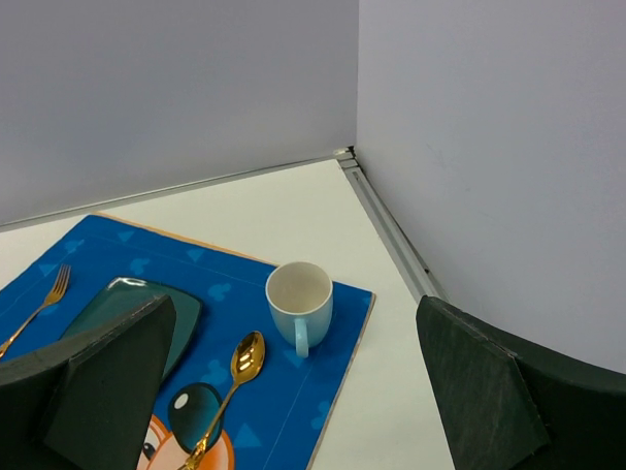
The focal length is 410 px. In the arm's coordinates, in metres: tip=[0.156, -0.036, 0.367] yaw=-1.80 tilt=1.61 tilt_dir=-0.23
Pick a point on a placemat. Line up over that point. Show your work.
Placemat: pixel (260, 455)
Spot straight below the gripper: below the picture
Error right in the picture ≈ -0.073 m
Error up in the picture ≈ 0.052 m
Picture right, in the arm's axes = (cos(yaw), sin(yaw)) = (cos(-1.80), sin(-1.80)) = (-0.227, -0.974)
Picture up, in the arm's axes = (-sin(yaw), cos(yaw)) = (0.974, -0.227)
Move = error right * picture right + error up * picture up = -0.073 * (-0.227, -0.974) + 0.052 * (0.974, -0.227) = (0.067, 0.059) m
Target = tip + move = (0.156, -0.036) + (0.067, 0.059) = (0.223, 0.023) m
Distance to move = sqrt(0.067^2 + 0.059^2) = 0.089 m
Lined up already (within 0.02 m)? 0.089 >= 0.02, so no
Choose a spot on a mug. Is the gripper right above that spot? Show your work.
Mug: pixel (299, 288)
Spot straight below the gripper: below the picture
Error right in the picture ≈ -0.024 m
Error up in the picture ≈ 0.243 m
Picture right, in the arm's axes = (cos(yaw), sin(yaw)) = (cos(-1.80), sin(-1.80)) = (-0.227, -0.974)
Picture up, in the arm's axes = (-sin(yaw), cos(yaw)) = (0.974, -0.227)
Move = error right * picture right + error up * picture up = -0.024 * (-0.227, -0.974) + 0.243 * (0.974, -0.227) = (0.242, -0.032) m
Target = tip + move = (0.156, -0.036) + (0.242, -0.032) = (0.398, -0.068) m
Distance to move = sqrt(0.242^2 + (-0.032)^2) = 0.244 m
Lined up (within 0.02 m)? 0.244 >= 0.02, so no
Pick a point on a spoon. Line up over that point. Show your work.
Spoon: pixel (249, 355)
Spot straight below the gripper: below the picture
Error right in the picture ≈ -0.093 m
Error up in the picture ≈ 0.169 m
Picture right, in the arm's axes = (cos(yaw), sin(yaw)) = (cos(-1.80), sin(-1.80)) = (-0.227, -0.974)
Picture up, in the arm's axes = (-sin(yaw), cos(yaw)) = (0.974, -0.227)
Move = error right * picture right + error up * picture up = -0.093 * (-0.227, -0.974) + 0.169 * (0.974, -0.227) = (0.186, 0.052) m
Target = tip + move = (0.156, -0.036) + (0.186, 0.052) = (0.342, 0.016) m
Distance to move = sqrt(0.186^2 + 0.052^2) = 0.193 m
Lined up already (within 0.02 m)? 0.193 >= 0.02, so no
